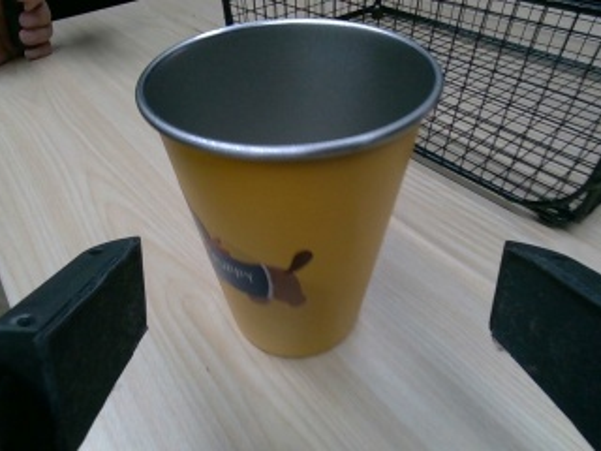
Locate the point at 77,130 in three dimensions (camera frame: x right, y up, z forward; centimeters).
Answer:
(-17.6, 7.5, 31.1)

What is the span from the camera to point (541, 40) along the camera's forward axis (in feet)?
1.343

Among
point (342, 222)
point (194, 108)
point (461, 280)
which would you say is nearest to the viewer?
point (342, 222)

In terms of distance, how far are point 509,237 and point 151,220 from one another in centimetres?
20.2

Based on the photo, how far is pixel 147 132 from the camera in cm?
30.6

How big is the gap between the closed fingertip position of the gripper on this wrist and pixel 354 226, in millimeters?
14

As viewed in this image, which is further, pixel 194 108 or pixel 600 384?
pixel 194 108

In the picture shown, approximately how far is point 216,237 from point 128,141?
215mm

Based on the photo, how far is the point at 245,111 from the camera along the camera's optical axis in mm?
160

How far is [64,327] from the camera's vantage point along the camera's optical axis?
2.45 inches

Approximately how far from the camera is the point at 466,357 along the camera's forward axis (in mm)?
176

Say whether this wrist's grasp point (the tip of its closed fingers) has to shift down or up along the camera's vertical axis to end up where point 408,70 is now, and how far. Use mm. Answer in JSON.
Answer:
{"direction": "up", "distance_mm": 55}

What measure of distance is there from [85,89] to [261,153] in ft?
1.150

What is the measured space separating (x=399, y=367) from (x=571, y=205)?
0.470 feet

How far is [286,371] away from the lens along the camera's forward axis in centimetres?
17.1

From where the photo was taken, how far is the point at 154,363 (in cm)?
17.2

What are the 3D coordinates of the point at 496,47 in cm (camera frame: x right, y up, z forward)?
(18.7, 17.0, 40.0)

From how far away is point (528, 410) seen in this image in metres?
0.160

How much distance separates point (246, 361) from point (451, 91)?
0.280 metres

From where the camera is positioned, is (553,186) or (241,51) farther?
(553,186)

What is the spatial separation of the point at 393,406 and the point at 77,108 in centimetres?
33.4

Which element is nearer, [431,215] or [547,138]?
[431,215]

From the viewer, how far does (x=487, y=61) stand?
0.379 metres

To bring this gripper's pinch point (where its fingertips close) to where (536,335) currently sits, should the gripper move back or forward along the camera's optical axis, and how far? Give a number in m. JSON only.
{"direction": "back", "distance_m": 0.026}

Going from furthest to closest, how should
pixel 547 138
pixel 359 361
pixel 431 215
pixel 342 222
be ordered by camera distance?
pixel 547 138 > pixel 431 215 > pixel 359 361 > pixel 342 222

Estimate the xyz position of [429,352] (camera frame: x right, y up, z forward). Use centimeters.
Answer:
(5.5, -5.4, 17.7)

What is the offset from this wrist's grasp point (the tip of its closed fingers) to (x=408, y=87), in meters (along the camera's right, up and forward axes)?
(0.031, 0.050, 0.016)
